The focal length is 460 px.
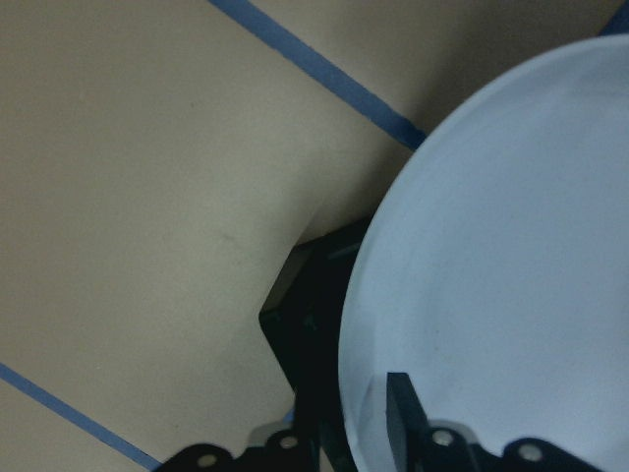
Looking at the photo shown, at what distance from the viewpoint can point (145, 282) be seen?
0.761 ft

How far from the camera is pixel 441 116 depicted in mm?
196

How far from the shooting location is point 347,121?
200mm

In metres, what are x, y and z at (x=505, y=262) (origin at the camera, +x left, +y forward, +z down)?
(-0.074, 0.178, 0.009)

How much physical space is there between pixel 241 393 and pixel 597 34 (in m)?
0.234

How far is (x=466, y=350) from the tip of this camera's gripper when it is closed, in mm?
57

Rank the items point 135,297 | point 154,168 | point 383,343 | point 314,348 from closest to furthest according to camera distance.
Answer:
1. point 314,348
2. point 383,343
3. point 154,168
4. point 135,297

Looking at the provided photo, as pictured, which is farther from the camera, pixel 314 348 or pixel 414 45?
pixel 414 45

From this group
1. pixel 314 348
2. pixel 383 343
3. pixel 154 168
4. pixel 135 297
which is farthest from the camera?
pixel 135 297

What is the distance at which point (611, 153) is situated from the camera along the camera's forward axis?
0.536 feet

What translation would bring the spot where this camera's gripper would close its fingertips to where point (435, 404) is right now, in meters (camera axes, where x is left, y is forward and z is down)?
(-0.036, 0.026, 0.011)

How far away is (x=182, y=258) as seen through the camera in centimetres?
22.6

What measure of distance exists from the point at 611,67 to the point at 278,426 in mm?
144

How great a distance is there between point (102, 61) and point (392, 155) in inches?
5.35

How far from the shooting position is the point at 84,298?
0.780 ft

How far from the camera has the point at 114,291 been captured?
23.5 cm

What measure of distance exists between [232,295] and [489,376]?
0.408ft

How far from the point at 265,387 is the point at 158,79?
162 millimetres

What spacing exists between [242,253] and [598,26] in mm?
180

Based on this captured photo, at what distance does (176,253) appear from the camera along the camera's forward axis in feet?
0.741

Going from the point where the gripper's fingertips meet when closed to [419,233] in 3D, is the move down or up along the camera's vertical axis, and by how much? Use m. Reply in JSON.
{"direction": "up", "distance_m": 0.059}

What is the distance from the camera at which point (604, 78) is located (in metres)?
0.144

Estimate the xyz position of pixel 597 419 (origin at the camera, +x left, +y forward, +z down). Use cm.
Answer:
(-11.9, 19.2, 7.7)

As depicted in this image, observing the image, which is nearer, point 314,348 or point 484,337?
point 314,348

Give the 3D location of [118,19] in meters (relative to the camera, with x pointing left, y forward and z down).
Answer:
(0.086, 0.197, -0.095)

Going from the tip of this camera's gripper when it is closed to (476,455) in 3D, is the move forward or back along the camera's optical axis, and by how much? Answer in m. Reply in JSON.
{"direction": "back", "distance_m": 0.056}
